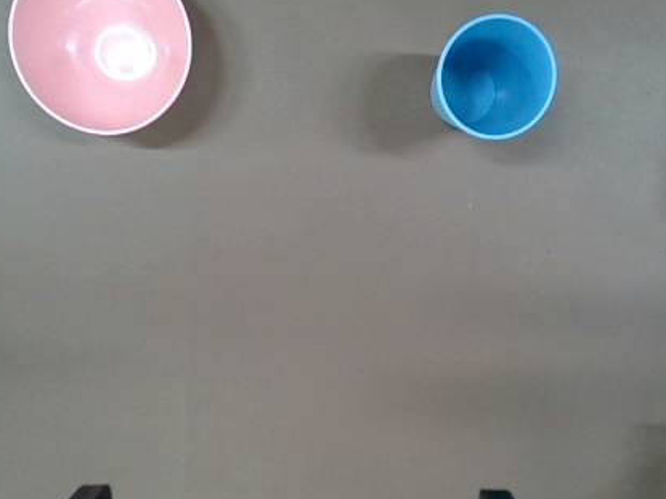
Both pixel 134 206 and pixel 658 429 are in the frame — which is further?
pixel 658 429

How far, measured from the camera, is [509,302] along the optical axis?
1.836 feet

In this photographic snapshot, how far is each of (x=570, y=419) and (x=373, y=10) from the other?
411 mm

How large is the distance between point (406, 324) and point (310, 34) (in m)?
0.26

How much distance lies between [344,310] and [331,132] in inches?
6.18

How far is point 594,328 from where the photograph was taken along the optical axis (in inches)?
22.23

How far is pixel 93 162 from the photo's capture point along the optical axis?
1.759 ft

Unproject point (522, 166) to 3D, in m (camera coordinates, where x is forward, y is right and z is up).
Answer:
(0.542, 0.165, 0.072)

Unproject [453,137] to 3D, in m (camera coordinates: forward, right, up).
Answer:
(0.537, 0.104, 0.096)

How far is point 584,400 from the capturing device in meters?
0.57

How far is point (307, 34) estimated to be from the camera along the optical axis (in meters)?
0.52

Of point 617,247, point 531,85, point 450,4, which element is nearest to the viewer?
point 531,85

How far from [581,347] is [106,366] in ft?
1.43

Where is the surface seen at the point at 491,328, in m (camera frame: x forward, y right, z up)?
(0.563, 0.145, -0.072)

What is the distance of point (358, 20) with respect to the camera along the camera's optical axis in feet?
1.71

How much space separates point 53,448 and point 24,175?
0.829ft

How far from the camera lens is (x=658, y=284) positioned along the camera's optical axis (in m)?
0.56

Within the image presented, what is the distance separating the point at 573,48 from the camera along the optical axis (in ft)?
1.73

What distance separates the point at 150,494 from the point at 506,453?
1.125 feet

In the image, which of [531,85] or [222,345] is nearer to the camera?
[531,85]

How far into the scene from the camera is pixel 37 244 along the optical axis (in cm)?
54.6

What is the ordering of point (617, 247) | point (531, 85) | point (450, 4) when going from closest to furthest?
point (531, 85)
point (450, 4)
point (617, 247)
